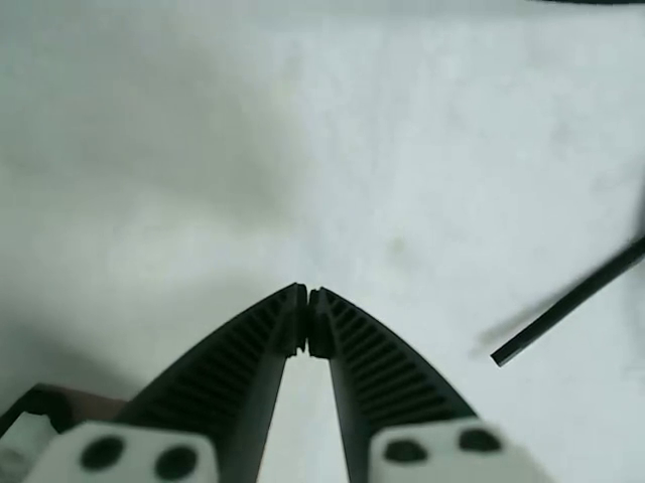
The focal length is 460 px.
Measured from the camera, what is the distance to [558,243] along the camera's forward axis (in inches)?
5.91

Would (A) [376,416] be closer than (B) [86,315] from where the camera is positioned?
Yes

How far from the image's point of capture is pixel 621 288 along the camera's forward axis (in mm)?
157

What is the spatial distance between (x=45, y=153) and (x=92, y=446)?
0.099 m

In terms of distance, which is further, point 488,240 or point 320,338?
point 488,240

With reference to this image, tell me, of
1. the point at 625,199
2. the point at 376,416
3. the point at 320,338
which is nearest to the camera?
the point at 376,416

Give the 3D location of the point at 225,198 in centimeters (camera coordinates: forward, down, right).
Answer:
(14.4, -1.1, -2.9)

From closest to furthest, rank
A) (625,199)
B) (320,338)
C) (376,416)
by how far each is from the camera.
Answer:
(376,416)
(320,338)
(625,199)

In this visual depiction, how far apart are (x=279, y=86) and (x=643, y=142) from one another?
0.110 m

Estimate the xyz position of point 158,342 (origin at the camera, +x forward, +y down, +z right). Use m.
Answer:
(0.166, 0.039, -0.057)

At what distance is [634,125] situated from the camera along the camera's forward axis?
135mm

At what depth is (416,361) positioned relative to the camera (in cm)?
9.7

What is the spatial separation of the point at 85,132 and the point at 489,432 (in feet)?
0.426

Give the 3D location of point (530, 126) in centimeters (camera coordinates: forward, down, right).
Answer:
(13.5, -3.2, 6.3)

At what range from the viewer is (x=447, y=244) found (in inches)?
5.91

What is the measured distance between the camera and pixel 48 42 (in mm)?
126

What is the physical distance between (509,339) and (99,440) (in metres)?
0.139

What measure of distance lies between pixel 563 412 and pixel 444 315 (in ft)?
0.225

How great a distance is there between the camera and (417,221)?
0.483 ft

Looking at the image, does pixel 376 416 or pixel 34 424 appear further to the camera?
pixel 34 424

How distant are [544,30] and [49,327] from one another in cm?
18.4

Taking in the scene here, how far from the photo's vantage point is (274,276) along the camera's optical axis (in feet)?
0.508

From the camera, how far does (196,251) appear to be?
0.495 feet
